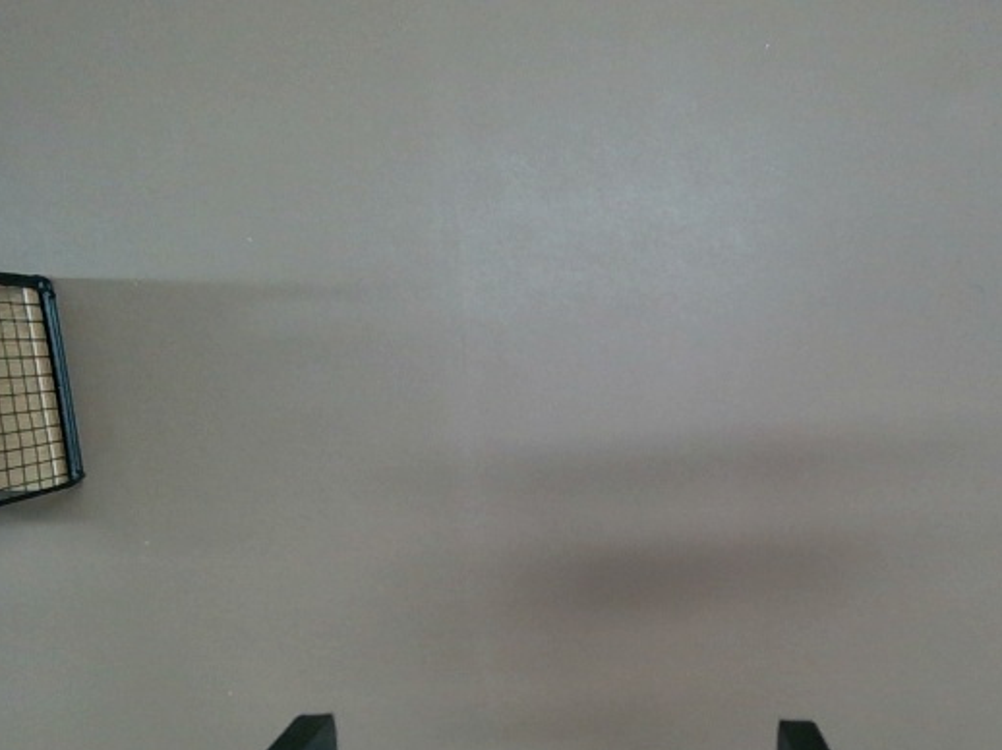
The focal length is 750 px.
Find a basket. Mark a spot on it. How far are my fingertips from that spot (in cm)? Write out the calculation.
Where the fingertips would meet: at (565, 739), depth ≈ 16.4 cm
Basket: at (28, 395), depth ≈ 54.4 cm
Ahead = object depth - fingertip depth = 54.4 - 16.4 = 38.0 cm
Right of the fingertips ≈ -41.9 cm
Down from the fingertips ≈ -11.2 cm
Straight-line distance = √(ahead² + right² + down²) = √(38.0² + (-41.9)² + (-11.2)²) = 57.7 cm
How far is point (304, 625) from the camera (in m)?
0.599
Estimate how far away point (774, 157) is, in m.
0.520
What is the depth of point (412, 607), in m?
0.592
